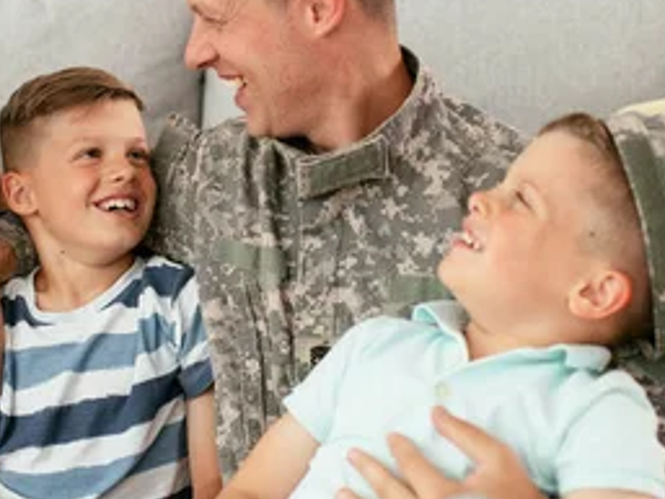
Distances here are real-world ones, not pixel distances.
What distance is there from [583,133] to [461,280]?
159 millimetres

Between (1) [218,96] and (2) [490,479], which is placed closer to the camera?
(2) [490,479]

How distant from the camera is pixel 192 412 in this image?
1.65 meters

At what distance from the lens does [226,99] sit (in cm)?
255

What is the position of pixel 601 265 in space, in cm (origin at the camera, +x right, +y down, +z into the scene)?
(22, 1, 124)

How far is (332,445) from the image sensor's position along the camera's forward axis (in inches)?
50.7

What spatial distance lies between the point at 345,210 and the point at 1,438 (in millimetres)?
463

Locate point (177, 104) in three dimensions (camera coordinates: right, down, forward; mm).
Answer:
(-265, -247, 2541)

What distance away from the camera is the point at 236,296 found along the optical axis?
5.28 ft

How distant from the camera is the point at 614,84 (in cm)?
245

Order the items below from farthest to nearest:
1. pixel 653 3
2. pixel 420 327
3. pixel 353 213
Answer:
pixel 653 3 → pixel 353 213 → pixel 420 327

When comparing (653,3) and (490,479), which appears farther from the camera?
(653,3)

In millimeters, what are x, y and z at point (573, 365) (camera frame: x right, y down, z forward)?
(194, 94, 1231)

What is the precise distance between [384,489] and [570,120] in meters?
0.36

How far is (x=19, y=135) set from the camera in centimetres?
171

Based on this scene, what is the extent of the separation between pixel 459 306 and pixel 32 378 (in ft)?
1.77

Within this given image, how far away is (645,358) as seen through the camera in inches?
53.2

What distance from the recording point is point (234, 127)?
1715 mm

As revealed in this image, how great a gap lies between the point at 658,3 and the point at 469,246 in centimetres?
135

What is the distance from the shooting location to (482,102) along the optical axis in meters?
2.46

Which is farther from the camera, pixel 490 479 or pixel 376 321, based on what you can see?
pixel 376 321

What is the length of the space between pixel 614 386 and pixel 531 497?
0.12m

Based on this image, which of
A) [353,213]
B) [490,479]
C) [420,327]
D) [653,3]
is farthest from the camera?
[653,3]
